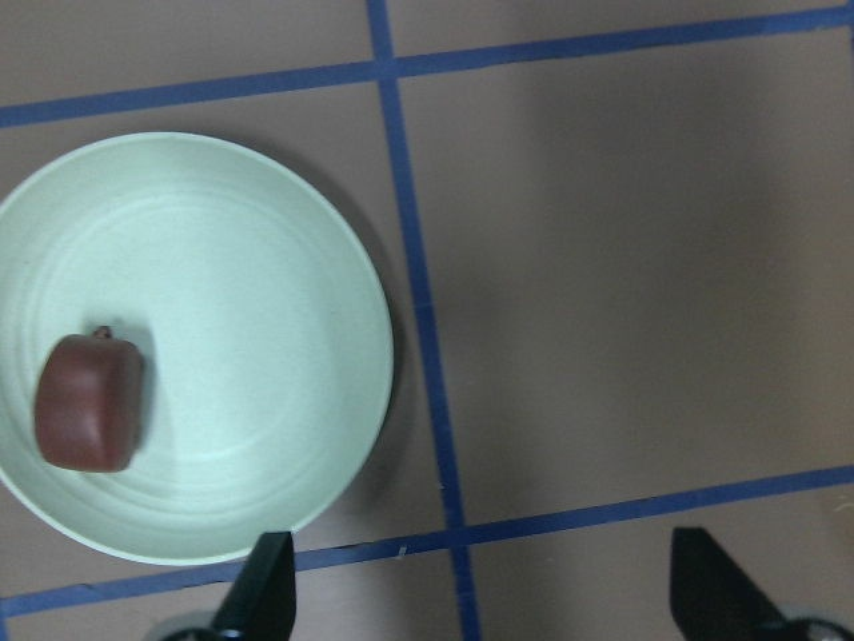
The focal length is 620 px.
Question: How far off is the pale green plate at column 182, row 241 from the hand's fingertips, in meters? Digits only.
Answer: 0.218

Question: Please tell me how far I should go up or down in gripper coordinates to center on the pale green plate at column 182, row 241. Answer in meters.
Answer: up by 0.082

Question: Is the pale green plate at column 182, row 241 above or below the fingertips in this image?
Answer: above

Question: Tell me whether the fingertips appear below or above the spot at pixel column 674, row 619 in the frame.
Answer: above

